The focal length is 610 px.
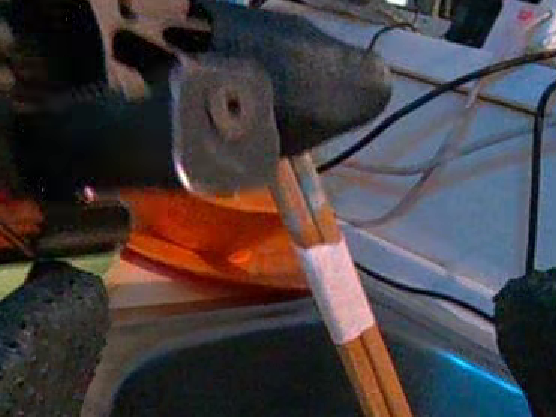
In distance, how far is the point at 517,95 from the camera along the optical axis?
1.740 ft

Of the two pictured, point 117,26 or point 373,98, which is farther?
point 373,98

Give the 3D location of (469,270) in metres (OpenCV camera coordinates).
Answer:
(0.180, 0.059, 0.567)

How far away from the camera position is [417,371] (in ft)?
1.571

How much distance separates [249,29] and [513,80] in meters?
0.472

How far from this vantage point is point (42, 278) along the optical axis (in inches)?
3.52

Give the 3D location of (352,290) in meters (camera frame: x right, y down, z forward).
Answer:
(0.018, 0.020, 0.142)

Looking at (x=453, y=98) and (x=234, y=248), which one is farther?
(x=453, y=98)

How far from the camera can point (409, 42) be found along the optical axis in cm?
59.3

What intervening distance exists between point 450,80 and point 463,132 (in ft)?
0.165

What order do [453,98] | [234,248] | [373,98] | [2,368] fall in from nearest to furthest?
[2,368]
[373,98]
[234,248]
[453,98]

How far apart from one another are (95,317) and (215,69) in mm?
43

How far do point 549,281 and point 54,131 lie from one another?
0.078 m

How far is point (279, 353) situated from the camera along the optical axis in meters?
0.421

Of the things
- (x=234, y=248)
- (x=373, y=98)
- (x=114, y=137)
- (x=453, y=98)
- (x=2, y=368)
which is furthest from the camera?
(x=453, y=98)

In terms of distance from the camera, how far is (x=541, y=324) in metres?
0.088

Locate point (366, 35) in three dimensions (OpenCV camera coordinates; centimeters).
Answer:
(8.8, -17.2, 61.8)

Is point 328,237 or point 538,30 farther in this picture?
point 538,30

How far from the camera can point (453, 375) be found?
0.472 meters

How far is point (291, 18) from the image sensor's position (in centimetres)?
12.7

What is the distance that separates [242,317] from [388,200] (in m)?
0.262

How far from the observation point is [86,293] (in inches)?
3.64

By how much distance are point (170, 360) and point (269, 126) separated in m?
0.249
